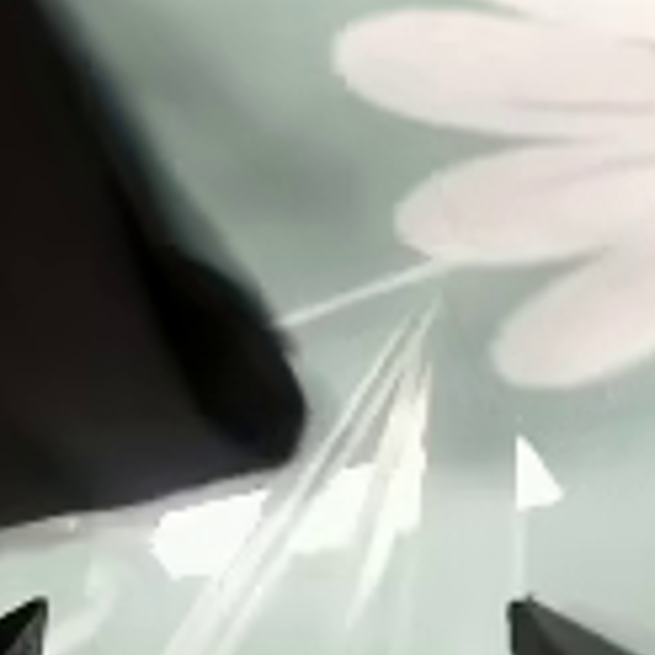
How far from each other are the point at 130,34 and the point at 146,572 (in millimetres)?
123

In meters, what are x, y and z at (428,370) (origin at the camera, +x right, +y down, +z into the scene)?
(0.016, 0.007, 0.190)

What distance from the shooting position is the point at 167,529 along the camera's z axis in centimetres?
24.1

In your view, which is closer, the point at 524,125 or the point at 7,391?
the point at 524,125

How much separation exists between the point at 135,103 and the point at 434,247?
4.8 centimetres

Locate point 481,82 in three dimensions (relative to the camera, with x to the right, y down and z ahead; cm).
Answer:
(1.9, -3.1, 15.6)

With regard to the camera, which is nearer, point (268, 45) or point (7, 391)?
point (268, 45)

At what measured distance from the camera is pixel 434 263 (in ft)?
0.580

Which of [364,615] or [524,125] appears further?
[364,615]

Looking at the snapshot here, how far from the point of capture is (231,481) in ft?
0.743

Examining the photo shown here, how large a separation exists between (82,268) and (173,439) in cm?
3.8

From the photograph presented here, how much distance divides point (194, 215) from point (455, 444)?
5.6cm

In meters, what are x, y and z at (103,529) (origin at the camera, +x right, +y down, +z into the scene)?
(-0.046, 0.042, 0.250)

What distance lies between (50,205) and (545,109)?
0.276ft

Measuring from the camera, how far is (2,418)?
0.786ft

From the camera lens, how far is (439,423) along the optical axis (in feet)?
0.643

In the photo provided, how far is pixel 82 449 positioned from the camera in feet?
0.776

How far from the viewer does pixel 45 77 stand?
18.2cm

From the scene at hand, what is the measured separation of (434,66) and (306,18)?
0.018m

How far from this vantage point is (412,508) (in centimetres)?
21.0

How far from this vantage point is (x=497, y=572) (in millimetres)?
212
